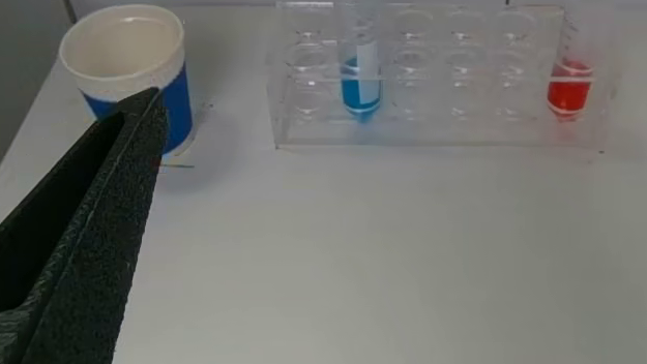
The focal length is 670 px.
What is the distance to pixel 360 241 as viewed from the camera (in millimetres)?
453

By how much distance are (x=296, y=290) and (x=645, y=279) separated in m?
0.222

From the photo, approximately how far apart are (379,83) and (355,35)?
4.4cm

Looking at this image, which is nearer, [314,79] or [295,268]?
[295,268]

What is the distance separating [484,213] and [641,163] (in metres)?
0.129

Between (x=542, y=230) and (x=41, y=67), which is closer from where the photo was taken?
(x=542, y=230)

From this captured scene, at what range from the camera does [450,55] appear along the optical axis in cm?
52.9

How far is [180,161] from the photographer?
1.691 ft

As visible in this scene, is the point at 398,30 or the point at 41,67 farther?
the point at 41,67

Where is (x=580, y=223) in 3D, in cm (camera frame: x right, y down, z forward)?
(17.6, 2.8, 44.7)

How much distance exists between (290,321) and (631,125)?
11.91 inches

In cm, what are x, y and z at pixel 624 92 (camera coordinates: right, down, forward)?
(24.9, -7.4, 52.8)

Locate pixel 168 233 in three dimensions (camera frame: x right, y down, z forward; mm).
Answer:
(-105, 34, 471)

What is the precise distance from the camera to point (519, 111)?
492 mm

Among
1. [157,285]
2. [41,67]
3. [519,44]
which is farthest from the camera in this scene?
[41,67]

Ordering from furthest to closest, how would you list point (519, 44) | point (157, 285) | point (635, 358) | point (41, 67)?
1. point (41, 67)
2. point (519, 44)
3. point (157, 285)
4. point (635, 358)

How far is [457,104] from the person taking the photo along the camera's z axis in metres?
0.508

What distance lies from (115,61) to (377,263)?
22.9cm

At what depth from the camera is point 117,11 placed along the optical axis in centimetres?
48.2

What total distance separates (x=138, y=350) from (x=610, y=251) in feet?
0.994

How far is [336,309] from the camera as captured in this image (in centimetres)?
42.1

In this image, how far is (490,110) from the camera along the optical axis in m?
0.501

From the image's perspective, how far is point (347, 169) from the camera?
0.496 metres
